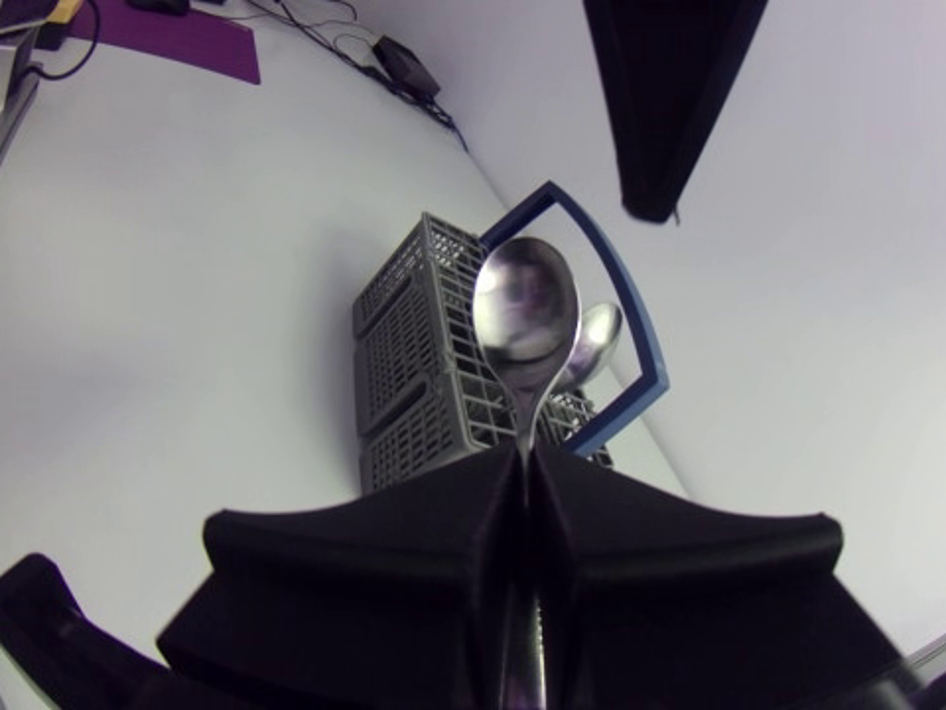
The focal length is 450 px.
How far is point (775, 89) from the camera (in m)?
0.656
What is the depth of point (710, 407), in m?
0.731
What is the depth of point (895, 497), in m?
0.541
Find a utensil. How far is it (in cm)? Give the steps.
Pixel: (602, 316)
Edges: (576, 387), (609, 305)
Size in pixels = √((609 − 576)² + (387 − 305)²) = 88 px
Actual size ≈ 5.2 cm
Depth = focal length × actual size / size in pixels = 450 × 5.2 / 88 = 26.6 cm
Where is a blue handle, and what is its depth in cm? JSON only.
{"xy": [550, 196], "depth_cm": 37.2}
